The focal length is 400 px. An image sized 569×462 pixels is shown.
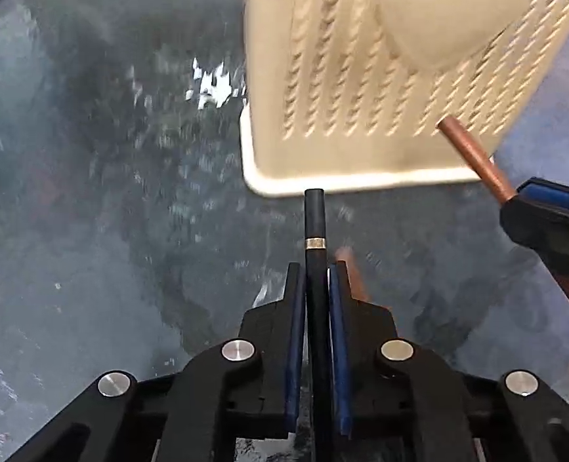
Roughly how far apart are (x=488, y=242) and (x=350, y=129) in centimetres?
8.9

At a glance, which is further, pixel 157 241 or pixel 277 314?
pixel 157 241

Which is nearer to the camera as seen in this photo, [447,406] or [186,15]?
[447,406]

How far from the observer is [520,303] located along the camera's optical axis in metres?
0.16

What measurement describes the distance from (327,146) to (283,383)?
113 millimetres

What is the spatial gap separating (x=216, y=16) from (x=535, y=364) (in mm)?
308

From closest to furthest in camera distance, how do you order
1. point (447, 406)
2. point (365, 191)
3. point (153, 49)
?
1. point (447, 406)
2. point (365, 191)
3. point (153, 49)

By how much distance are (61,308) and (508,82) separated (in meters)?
0.21

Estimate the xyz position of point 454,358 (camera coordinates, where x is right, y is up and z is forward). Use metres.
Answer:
(0.068, -0.054, 0.150)

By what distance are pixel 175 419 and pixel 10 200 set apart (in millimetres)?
173

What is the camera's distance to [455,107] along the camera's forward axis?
15.3cm

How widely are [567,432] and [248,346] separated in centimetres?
6.5

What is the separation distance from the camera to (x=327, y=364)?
4.40 inches

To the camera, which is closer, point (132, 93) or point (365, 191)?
point (365, 191)

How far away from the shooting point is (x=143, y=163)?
0.19 metres

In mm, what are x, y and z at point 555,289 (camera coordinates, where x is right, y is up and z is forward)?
(132, -34, 166)

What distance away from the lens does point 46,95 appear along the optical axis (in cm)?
21.9

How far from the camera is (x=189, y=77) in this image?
0.765 ft

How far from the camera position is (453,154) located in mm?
183

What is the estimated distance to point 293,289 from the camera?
109 mm

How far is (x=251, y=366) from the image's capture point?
81 mm

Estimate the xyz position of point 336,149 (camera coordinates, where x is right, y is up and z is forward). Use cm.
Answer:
(2.2, 3.5, 17.0)

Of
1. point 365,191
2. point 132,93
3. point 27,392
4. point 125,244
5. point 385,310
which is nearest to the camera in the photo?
point 385,310
